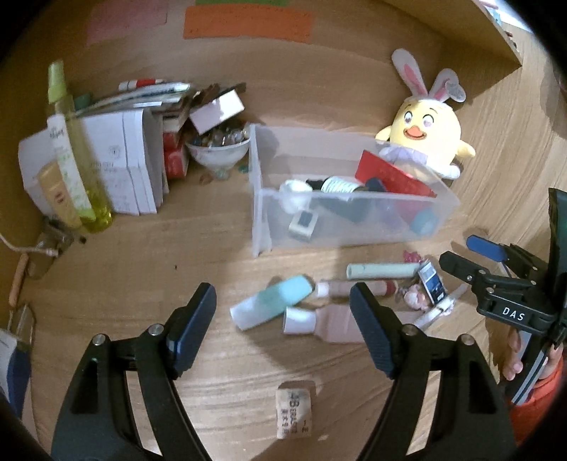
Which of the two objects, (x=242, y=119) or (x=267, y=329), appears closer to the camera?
(x=267, y=329)

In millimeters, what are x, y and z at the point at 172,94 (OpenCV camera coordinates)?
(-124, -151, 186)

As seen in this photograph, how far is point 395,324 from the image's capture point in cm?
7.3

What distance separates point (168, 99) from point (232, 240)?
0.17 meters

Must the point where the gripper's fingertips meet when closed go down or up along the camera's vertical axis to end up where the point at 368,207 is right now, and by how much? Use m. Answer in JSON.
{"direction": "up", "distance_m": 0.055}

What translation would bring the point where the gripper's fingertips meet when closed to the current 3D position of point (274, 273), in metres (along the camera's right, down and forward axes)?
(-0.008, 0.007, 0.074)

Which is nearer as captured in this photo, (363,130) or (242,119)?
(242,119)

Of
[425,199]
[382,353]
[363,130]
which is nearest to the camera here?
[382,353]

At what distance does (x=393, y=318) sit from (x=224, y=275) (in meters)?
0.16

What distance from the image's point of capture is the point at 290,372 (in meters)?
0.14

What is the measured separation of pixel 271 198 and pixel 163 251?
132mm

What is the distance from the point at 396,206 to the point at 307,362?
6.52 inches

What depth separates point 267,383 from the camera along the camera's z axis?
0.430 ft

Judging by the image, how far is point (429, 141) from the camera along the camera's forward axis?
0.980 feet

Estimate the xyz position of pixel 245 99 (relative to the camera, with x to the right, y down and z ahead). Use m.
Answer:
(-0.063, -0.220, 0.319)

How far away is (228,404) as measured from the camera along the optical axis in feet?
0.38

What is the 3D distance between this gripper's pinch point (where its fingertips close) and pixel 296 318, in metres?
0.04

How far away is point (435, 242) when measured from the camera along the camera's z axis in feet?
0.86

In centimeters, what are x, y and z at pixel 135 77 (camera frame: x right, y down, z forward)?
(-23.8, -24.4, 22.5)

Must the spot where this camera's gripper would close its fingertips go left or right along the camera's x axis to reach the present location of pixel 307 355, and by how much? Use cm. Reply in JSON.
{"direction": "right", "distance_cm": 1.9}

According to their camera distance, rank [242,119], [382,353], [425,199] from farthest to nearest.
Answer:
[242,119] > [425,199] > [382,353]

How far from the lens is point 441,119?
27.8 centimetres

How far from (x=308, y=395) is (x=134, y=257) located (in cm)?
20.9

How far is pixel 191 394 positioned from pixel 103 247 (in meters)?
0.19

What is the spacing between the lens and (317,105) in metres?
0.36

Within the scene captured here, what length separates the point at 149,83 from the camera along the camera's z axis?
23.0 centimetres

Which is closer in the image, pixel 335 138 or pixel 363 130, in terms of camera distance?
pixel 335 138
